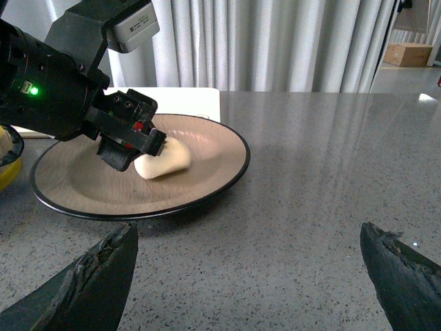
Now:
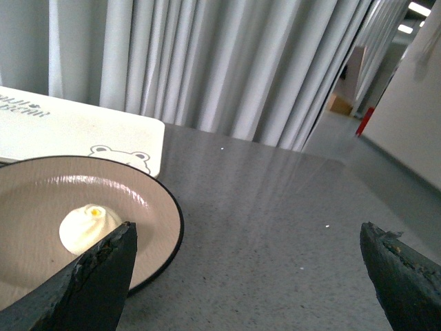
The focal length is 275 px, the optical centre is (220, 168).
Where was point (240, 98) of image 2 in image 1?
[291, 49]
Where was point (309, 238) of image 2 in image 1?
[393, 162]
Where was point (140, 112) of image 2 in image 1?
[194, 85]
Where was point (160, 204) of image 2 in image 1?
[224, 139]
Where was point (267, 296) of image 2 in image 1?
[352, 212]
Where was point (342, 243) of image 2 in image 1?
[436, 163]
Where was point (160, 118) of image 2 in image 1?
[214, 87]
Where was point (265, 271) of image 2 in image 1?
[345, 192]
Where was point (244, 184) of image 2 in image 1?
[309, 126]
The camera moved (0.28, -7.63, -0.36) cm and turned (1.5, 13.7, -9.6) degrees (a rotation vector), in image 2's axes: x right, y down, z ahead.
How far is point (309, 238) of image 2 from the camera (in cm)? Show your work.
Match in image 1: (393, 162)
Lens distortion: small
Without the rotation = (393, 162) rotated by (-1.5, -13.7, 9.6) degrees = (310, 190)
Shift in y = 190 - 238 = -48 px
Pixels from centre = 190 - 168 = 22 px
Depth = (focal length · move down - pixels from centre · move ahead) / shift = (275 · (-7.63) - 22 · (-0.36)) / (-48) = (-2098.25 - (-7.92)) / (-48) = -2090.33 / (-48) = 43.5 cm
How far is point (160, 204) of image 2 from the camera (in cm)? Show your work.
Match in image 1: (224, 139)
Lens distortion: small
Without the rotation = (224, 139) rotated by (-1.5, -13.7, 9.6) degrees = (162, 141)
Shift in y = 141 - 204 = -63 px
Pixels from centre = 141 - 168 = -27 px
Depth = (focal length · move down - pixels from centre · move ahead) / shift = (275 · (-7.63) - (-27) · (-0.36)) / (-63) = (-2098.25 - 9.72) / (-63) = -2107.97 / (-63) = 33.5 cm
